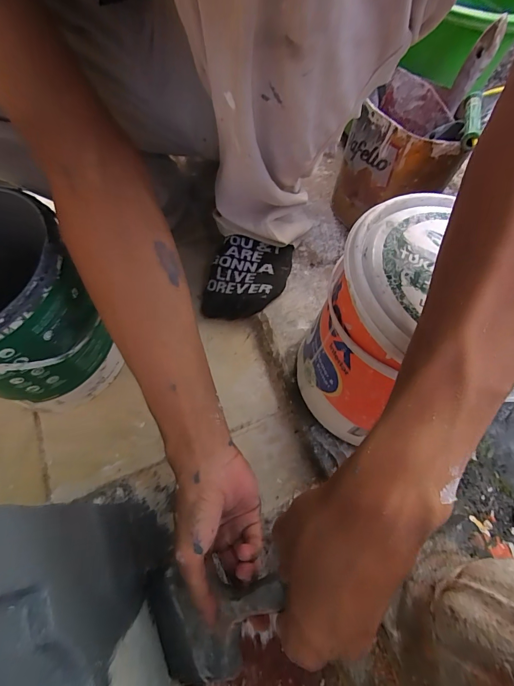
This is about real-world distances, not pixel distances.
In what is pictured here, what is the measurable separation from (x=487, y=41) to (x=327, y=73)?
1.267 feet

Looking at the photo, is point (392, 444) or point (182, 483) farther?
point (182, 483)

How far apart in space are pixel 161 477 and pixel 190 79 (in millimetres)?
418

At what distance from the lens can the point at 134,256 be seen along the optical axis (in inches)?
10.89

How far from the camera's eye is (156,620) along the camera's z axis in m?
0.34

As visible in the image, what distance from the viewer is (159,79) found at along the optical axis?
34.2cm

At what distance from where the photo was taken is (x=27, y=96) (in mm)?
215

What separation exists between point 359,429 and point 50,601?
276mm

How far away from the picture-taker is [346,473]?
0.16 metres

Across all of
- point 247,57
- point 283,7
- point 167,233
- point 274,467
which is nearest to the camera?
point 283,7

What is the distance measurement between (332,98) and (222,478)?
28.8cm

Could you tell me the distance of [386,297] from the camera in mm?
237

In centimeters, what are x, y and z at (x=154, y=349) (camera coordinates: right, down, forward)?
(-8.4, 0.5, 28.7)

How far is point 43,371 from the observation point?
0.35 meters

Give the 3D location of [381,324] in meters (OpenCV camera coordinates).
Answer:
(0.080, -0.012, 0.226)

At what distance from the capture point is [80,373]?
0.39 meters

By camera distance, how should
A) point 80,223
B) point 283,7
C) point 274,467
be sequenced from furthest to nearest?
1. point 274,467
2. point 80,223
3. point 283,7

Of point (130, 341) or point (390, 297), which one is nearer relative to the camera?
point (390, 297)

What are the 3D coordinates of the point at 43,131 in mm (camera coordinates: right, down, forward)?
(-141, -140, 231)

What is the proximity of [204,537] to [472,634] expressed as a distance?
0.18 m

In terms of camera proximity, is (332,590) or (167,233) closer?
(332,590)

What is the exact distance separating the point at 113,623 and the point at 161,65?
483 millimetres

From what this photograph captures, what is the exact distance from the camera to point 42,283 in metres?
0.29
